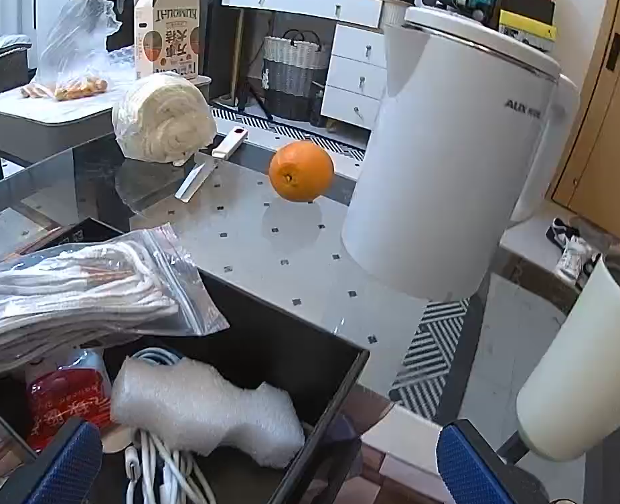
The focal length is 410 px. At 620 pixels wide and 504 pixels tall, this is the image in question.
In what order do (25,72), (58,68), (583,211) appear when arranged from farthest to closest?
(583,211)
(25,72)
(58,68)

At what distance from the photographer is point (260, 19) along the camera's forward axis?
7.160ft

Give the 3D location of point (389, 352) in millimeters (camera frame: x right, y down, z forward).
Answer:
(57, 70, 280)

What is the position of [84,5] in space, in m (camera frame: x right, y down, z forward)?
(-0.579, -0.700, 0.848)

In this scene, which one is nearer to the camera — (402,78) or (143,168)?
(402,78)

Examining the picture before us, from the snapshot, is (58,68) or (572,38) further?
(572,38)

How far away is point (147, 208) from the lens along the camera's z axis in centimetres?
37.5

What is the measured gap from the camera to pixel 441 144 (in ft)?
0.92

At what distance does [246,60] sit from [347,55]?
0.78 metres

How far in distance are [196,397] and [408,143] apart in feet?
0.76

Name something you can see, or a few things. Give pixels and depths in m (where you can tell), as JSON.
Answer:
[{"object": "white appliance", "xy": [445, 167], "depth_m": 0.288}, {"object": "white tumbler", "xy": [599, 368], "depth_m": 0.180}, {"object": "cream yarn roll", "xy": [164, 117], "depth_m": 0.440}, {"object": "white cable", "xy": [171, 496]}, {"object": "red packet", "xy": [63, 405], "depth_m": 0.166}, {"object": "knife", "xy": [207, 167], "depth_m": 0.462}]

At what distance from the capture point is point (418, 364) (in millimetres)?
276

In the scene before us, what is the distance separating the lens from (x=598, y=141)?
69.72 inches

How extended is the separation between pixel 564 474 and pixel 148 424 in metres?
0.26

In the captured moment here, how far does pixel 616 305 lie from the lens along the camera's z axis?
168 millimetres

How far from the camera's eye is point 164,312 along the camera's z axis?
0.534ft

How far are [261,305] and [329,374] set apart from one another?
0.04 meters

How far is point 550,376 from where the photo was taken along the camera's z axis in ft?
0.72
